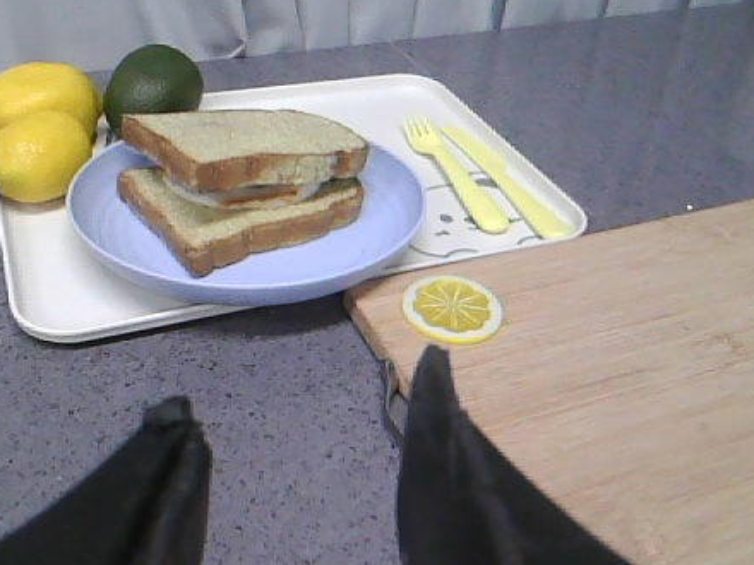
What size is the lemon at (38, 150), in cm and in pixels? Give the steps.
Physical size ≈ 6.6 cm
Edges: (8, 196), (64, 114)
Apparent size = √((64 - 8)² + (196 - 114)²) = 99 px
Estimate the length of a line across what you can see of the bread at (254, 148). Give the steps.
Physical size ≈ 14.0 cm
Edges: (147, 154), (366, 143)
Apparent size = √((366 - 147)² + (154 - 143)²) = 219 px
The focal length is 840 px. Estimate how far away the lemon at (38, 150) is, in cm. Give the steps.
Distance from the camera = focal length × physical size / apparent size = 840 × 6.6 / 99 = 56.0 cm
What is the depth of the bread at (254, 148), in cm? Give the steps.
Distance from the camera = focal length × physical size / apparent size = 840 × 14.0 / 219 = 53.7 cm
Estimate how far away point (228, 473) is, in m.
0.40
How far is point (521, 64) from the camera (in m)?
0.82
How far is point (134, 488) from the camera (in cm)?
9.3
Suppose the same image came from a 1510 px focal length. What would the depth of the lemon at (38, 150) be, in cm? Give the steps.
Distance from the camera = focal length × physical size / apparent size = 1510 × 6.6 / 99 = 100.7 cm
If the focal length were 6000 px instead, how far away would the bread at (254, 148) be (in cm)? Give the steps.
Distance from the camera = focal length × physical size / apparent size = 6000 × 14.0 / 219 = 383.6 cm
